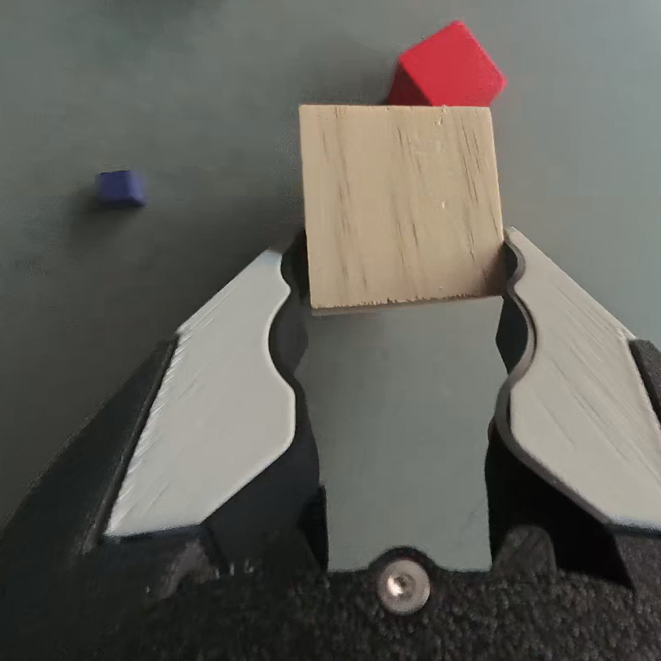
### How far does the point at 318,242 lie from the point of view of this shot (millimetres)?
115 mm.

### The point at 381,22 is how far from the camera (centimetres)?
18.4 cm.

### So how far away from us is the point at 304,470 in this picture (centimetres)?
7.6 cm.

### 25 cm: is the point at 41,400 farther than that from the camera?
No.

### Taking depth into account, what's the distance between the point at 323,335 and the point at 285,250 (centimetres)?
6.9 cm.

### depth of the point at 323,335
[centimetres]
18.6 cm.

